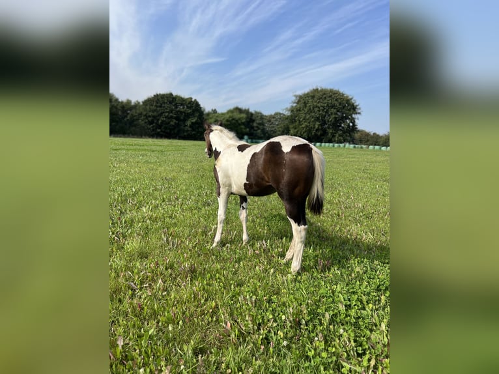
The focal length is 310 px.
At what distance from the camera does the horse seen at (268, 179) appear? I'd estimate 312 cm.
